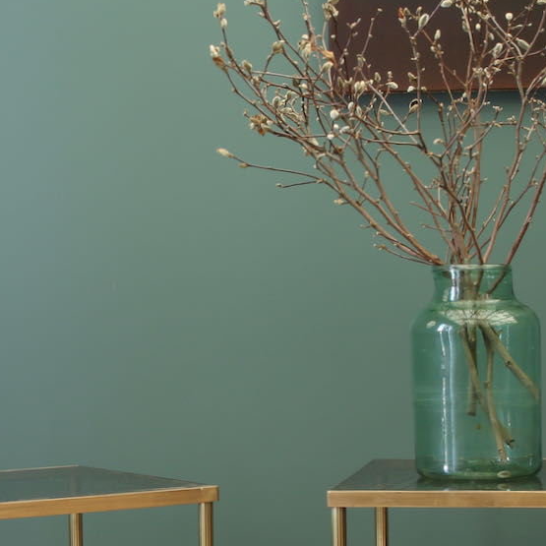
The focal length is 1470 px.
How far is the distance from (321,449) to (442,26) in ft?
2.91

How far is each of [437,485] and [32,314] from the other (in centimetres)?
106

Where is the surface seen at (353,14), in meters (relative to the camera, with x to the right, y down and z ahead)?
(0.16, -0.52, 3.02)

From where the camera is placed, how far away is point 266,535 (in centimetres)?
304

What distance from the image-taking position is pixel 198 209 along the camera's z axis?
3.08 meters

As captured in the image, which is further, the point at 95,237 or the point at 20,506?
the point at 95,237

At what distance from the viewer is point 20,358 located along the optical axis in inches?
122

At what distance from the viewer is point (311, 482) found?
3.04 meters

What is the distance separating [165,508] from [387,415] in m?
0.51

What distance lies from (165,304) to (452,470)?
0.85 metres

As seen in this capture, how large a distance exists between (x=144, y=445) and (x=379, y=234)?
75cm

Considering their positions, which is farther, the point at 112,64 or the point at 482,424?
the point at 112,64

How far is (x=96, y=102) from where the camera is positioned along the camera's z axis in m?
3.11

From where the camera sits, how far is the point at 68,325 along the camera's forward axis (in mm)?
3098

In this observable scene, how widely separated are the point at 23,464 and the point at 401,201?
3.18 feet

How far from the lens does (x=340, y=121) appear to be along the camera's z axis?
9.43 ft

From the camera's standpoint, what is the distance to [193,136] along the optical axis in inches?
121

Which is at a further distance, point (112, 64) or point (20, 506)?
point (112, 64)

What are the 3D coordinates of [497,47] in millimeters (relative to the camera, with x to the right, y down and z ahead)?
(355, -356, 2386)

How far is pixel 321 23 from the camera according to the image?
3038 millimetres

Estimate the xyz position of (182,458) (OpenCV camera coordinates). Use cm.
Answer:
(-19, 39, 307)
